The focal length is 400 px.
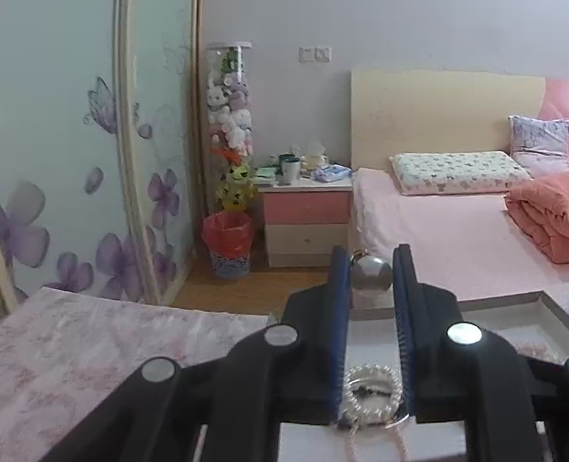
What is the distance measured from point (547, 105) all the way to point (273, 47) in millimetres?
1663

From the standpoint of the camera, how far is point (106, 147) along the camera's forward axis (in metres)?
1.352

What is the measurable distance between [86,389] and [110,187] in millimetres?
1178

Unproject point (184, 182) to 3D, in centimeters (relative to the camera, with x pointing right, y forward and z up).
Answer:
(-54.0, 210.6, 24.1)

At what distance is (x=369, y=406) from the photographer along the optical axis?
1.087 ft

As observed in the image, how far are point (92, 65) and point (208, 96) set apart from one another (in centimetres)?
89.6

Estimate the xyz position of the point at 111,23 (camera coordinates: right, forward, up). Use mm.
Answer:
(-685, 1254, 714)

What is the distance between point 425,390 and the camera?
0.226 ft

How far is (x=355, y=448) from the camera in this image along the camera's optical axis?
0.292 m

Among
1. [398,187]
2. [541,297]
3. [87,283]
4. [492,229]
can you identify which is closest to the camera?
[541,297]

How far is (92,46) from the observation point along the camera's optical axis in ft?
3.830

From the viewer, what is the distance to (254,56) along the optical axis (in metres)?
2.111

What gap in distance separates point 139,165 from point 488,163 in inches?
64.96

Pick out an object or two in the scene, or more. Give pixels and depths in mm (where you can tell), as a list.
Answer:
- red bin (227,244): 2012 mm
- pink floral cloth (45,387)
- white pearl necklace (369,400)
- grey jewelry tray (562,319): 364 mm
- small silver ball (371,276): 123 mm
- pink nightstand (307,217): 2025 mm

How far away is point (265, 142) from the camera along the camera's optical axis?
227.9 centimetres

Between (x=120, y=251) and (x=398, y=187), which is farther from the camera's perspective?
(x=398, y=187)

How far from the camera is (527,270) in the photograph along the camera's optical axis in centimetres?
107.9

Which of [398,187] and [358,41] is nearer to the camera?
[398,187]
